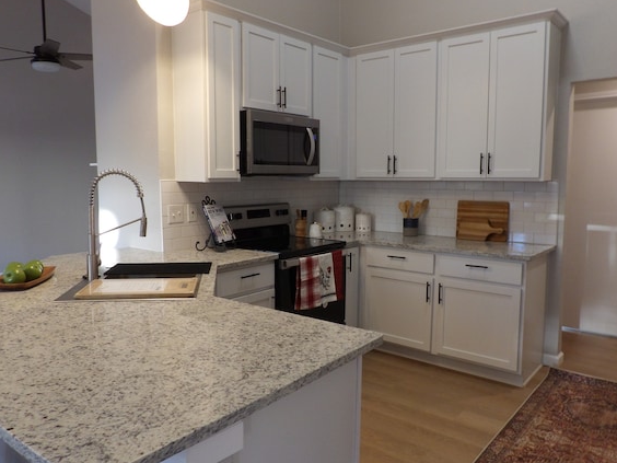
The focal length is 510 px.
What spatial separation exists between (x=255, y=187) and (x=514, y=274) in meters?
1.90

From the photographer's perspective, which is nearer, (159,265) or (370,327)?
(159,265)

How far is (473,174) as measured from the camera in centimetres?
356

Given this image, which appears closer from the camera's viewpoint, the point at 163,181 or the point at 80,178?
the point at 163,181

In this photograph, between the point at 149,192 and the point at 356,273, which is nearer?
the point at 149,192

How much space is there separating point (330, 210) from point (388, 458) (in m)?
2.24

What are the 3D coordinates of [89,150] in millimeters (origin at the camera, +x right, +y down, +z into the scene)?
(-3242, -1197, 7514)

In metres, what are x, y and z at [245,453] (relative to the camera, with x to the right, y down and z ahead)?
(-0.15, 0.52, 1.17)

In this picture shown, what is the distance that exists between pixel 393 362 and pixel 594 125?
254 cm

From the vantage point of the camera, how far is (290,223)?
4064 mm

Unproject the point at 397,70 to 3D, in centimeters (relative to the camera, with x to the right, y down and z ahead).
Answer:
(68, -123, 386)

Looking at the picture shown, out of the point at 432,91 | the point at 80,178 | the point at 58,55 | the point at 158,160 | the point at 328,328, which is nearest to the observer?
the point at 328,328

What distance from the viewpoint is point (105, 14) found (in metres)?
3.39

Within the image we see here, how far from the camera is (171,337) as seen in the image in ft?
4.69

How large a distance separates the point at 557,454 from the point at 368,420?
0.94m

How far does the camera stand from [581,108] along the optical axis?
4.15 meters

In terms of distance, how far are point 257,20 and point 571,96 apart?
2.19 metres

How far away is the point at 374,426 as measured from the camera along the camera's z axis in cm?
272

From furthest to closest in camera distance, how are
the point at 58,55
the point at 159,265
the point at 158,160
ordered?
the point at 58,55 → the point at 158,160 → the point at 159,265

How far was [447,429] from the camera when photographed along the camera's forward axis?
106 inches

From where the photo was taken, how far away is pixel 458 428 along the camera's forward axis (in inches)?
107

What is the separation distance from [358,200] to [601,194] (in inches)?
78.8

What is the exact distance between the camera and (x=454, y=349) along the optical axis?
3.43m
